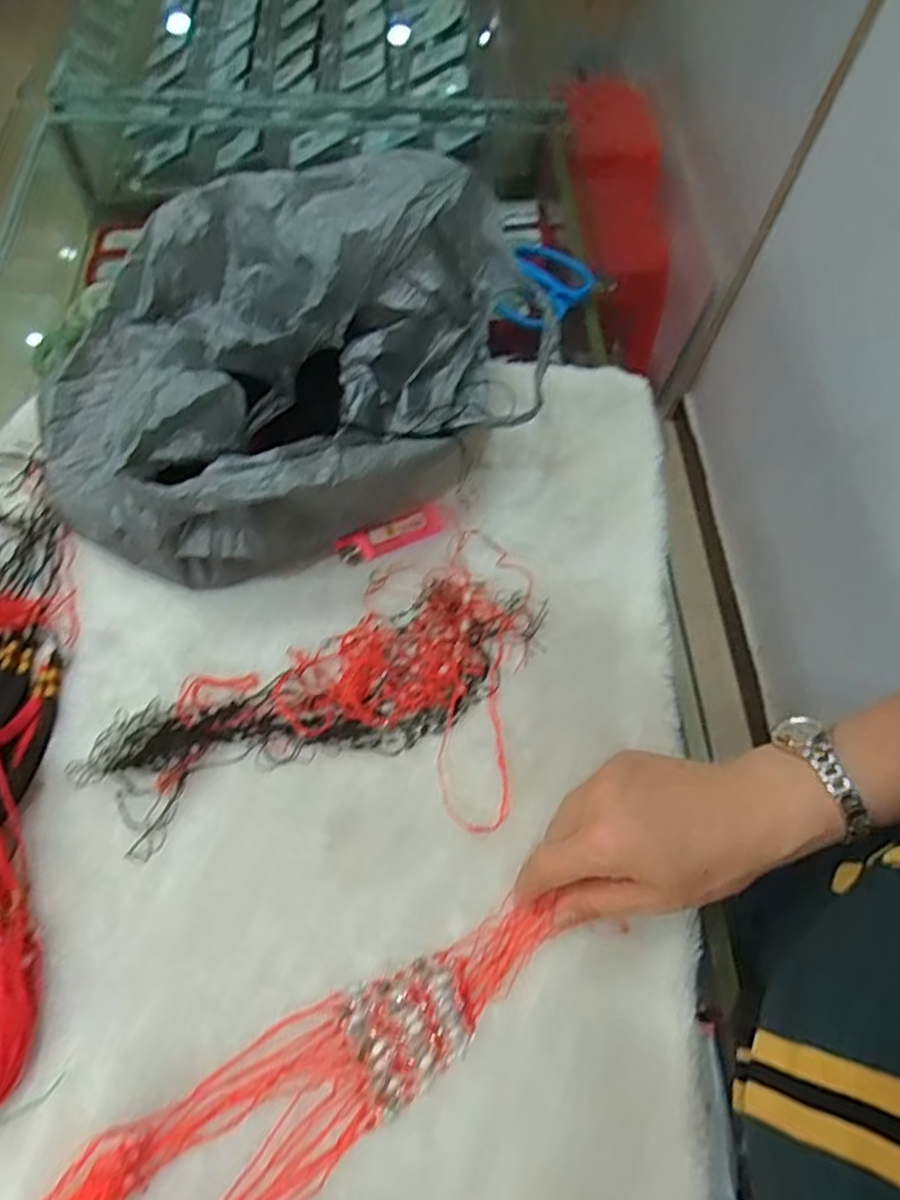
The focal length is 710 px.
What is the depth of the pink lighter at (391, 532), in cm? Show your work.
Edge pixels: (338, 555), (445, 515)
True span ≈ 8.1 cm
Span in the image = sqrt((445 - 338)^2 + (555 - 515)^2) = 114 px
Depth = focal length * true span / span in the image = 710 * 8.1 / 114 = 50.4 cm
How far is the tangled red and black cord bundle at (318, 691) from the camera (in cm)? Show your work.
Edge pixels: (125, 824), (542, 606)
True span ≈ 28.7 cm
Span in the image = sqrt((542 - 125)^2 + (824 - 606)^2) = 471 px
Depth = focal length * true span / span in the image = 710 * 28.7 / 471 = 43.3 cm
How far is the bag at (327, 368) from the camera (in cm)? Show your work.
Edge pixels: (48, 484), (511, 252)
True span ≈ 33.7 cm
Span in the image = sqrt((511 - 48)^2 + (484 - 252)^2) = 518 px
Depth = focal length * true span / span in the image = 710 * 33.7 / 518 = 46.2 cm
